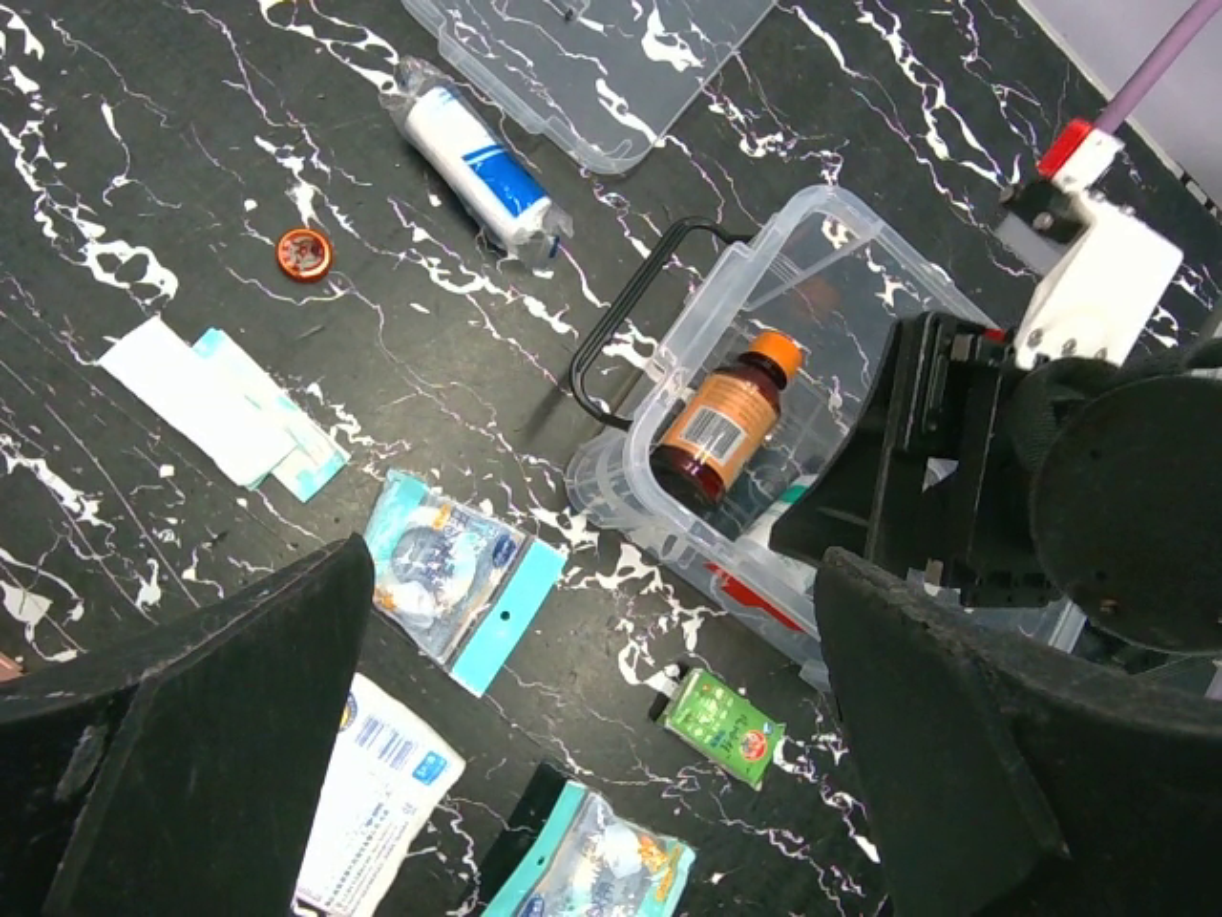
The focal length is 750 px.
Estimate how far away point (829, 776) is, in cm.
42.4
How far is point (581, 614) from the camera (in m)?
0.394
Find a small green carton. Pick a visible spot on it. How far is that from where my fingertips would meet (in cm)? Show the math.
Where the fingertips would meet: at (587, 559), depth ≈ 14.9 cm
Small green carton: at (707, 711), depth ≈ 38.5 cm
Forward = object depth - fingertip depth = 38.5 - 14.9 = 23.6 cm
Right of the fingertips ≈ 5.8 cm
Down from the fingertips ≈ 10.8 cm
Straight-line distance = sqrt(forward^2 + right^2 + down^2) = sqrt(23.6^2 + 5.8^2 + 10.8^2) = 26.6 cm
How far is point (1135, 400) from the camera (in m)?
0.155
